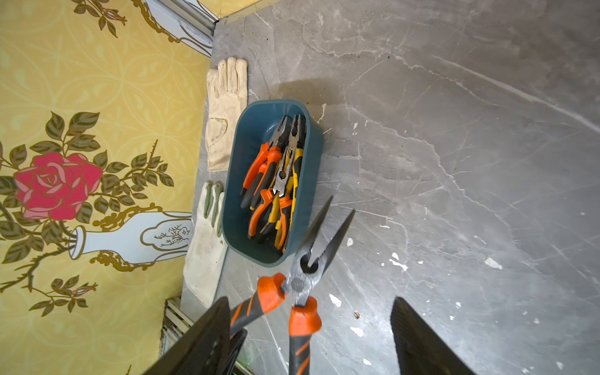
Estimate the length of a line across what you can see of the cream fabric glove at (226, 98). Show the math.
Real span: about 24.3 cm
Opposite edges: (225, 170), (228, 58)
Span in the image = sqrt((228 - 225)^2 + (170 - 58)^2) = 112 px
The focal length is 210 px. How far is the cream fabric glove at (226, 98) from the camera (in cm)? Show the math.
Depth = focal length * real span / span in the image = 210 * 24.3 / 112 = 45.6 cm
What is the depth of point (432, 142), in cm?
27.2
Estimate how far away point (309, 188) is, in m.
0.333
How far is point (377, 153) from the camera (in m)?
0.307
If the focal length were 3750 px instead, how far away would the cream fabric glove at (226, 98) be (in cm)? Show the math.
Depth = focal length * real span / span in the image = 3750 * 24.3 / 112 = 813.6 cm
